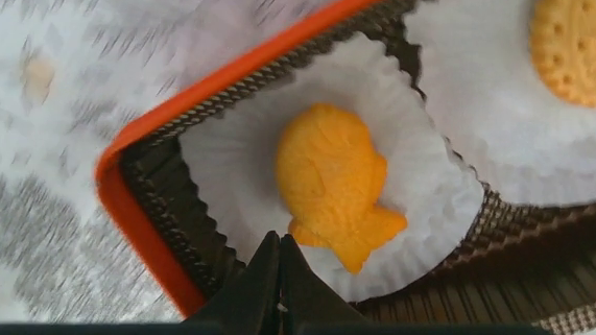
Give a pixel on a fish cookie, and its distance along the optical axis in centimeters. (332, 182), 13.9 centimeters
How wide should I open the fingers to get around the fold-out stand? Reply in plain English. I can't see the fold-out stand here.
